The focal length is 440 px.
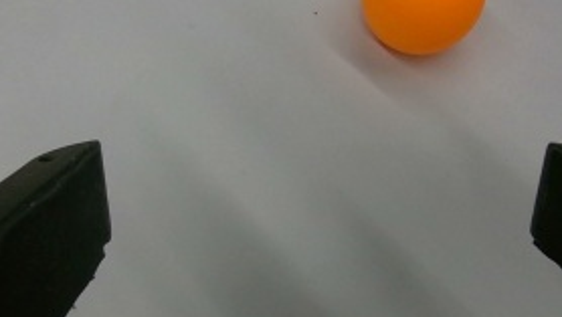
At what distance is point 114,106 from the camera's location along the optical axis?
0.146m

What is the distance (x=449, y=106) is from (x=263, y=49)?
0.067 m

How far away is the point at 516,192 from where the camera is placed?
0.140 m

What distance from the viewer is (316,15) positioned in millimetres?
160

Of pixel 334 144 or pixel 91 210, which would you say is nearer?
pixel 91 210

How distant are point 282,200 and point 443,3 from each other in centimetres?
7.6

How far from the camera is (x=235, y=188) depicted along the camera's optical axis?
0.138 m

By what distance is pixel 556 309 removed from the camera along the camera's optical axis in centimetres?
12.9

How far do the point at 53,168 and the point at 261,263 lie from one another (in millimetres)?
71

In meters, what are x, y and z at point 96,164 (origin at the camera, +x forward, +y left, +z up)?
(0.082, 0.035, -0.001)

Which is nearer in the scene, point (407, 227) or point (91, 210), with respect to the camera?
point (91, 210)

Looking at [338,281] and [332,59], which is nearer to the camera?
[338,281]

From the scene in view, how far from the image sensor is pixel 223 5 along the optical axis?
0.160 metres

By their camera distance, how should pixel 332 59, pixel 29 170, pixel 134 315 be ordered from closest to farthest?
pixel 29 170, pixel 134 315, pixel 332 59

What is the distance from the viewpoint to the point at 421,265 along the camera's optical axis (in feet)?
0.432

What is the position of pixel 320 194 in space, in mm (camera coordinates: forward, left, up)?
(138, -12, -11)

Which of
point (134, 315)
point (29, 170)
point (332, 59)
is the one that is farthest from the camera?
point (332, 59)

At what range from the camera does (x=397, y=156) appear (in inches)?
5.61

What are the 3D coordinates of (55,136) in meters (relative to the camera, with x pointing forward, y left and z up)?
(0.142, 0.073, 0.007)

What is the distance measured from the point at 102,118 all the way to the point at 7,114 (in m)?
0.031

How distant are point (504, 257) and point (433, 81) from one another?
6.1 centimetres

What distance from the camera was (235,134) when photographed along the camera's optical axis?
14.4 centimetres

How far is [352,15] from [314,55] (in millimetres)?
23
